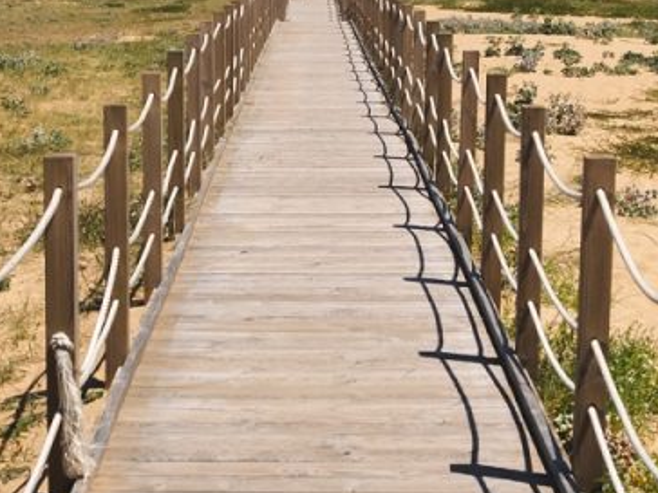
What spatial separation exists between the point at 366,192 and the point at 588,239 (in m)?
5.97

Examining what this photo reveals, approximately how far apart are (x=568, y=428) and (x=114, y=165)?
2.43m

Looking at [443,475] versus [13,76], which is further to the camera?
[13,76]

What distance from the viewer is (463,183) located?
933 centimetres

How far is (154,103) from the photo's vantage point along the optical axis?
7.42m

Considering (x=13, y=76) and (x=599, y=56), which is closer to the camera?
(x=13, y=76)

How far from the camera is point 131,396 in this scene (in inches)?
237

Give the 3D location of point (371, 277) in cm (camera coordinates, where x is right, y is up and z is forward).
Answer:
(26, -19, 826)

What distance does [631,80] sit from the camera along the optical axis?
22389 mm

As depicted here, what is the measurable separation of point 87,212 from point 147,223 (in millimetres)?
3900

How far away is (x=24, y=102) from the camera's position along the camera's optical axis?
18.8 meters

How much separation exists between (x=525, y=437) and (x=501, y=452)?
0.22 metres

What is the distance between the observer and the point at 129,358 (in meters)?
6.28

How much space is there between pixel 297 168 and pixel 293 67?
28.9ft

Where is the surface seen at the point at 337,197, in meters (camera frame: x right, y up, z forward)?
(0.06, 0.39, 10.76)

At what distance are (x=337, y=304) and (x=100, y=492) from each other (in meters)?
2.85

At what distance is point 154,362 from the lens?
6.52m

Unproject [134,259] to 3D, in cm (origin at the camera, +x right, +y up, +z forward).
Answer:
(-140, -9, 962)

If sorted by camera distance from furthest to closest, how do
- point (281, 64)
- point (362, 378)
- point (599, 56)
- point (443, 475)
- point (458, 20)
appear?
point (458, 20), point (599, 56), point (281, 64), point (362, 378), point (443, 475)

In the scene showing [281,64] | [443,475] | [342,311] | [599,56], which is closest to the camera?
[443,475]

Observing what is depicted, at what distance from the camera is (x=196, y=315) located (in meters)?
7.37

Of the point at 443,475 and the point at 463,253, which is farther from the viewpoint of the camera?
the point at 463,253

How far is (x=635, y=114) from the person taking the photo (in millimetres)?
18708
